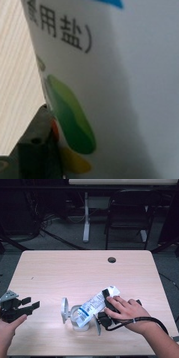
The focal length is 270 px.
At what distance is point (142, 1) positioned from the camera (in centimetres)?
4.6

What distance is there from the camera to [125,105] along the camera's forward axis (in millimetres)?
58

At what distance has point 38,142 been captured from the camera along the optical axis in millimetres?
78

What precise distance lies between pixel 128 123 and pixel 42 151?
1.12 inches

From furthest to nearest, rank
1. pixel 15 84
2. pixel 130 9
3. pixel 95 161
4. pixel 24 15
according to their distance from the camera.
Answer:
pixel 15 84, pixel 24 15, pixel 95 161, pixel 130 9

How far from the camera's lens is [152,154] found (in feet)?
0.204

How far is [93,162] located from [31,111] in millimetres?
288

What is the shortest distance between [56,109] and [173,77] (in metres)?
0.033

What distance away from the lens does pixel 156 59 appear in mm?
50

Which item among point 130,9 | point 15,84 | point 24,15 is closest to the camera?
point 130,9

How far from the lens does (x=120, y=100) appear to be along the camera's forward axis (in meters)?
0.057

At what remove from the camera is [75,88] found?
62 mm

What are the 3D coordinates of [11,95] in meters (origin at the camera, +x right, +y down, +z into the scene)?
(-0.083, 0.007, 0.292)

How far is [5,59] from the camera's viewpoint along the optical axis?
0.851ft

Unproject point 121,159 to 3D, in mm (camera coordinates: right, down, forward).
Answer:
(8, 18, 67)

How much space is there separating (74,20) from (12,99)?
0.852 feet

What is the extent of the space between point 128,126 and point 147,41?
2.1 cm

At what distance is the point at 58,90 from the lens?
0.217 feet

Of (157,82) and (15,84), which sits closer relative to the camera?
(157,82)

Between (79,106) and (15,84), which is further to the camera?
(15,84)

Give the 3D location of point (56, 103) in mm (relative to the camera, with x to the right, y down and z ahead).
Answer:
(-9, 4, 70)

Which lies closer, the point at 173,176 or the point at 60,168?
the point at 173,176

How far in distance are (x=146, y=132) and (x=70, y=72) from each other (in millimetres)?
22
